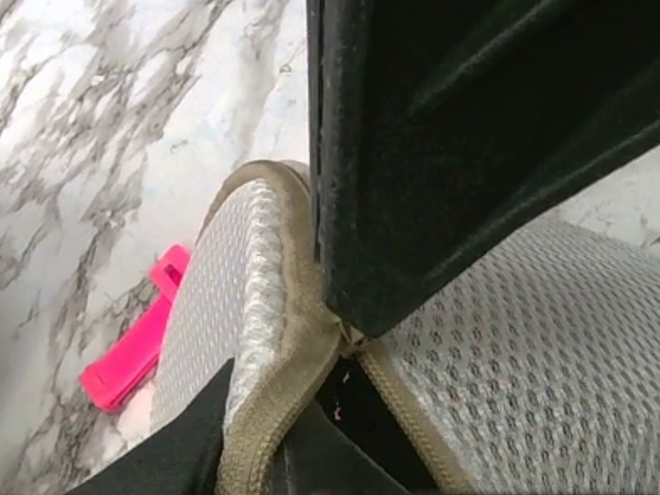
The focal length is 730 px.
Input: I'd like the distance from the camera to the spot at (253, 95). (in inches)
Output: About 17.0 inches.
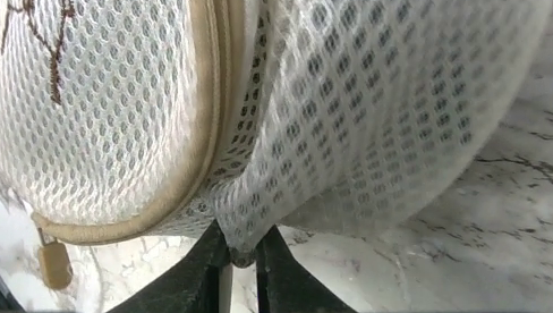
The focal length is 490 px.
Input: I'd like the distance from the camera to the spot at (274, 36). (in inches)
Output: About 3.9 inches.
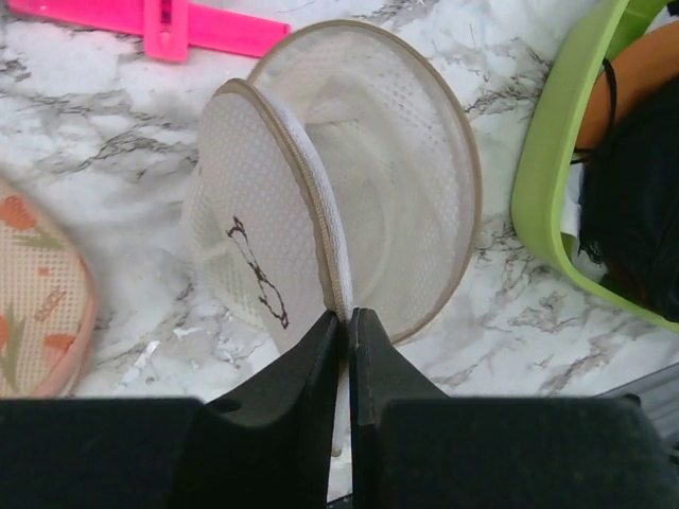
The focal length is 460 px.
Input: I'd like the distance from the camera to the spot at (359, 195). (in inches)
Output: About 9.9 inches.
